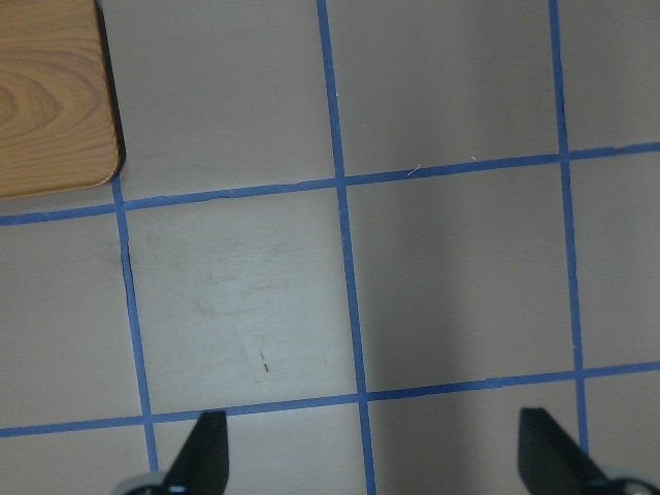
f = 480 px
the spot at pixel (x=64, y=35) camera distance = 505 mm.
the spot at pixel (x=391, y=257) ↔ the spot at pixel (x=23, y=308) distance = 412 mm.
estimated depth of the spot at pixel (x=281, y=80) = 509 mm.
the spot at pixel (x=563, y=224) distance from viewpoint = 517 mm.
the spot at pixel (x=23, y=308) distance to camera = 527 mm.
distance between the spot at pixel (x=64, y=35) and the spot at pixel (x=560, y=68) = 529 mm.
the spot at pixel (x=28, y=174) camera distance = 515 mm.
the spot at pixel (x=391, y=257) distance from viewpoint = 521 mm.
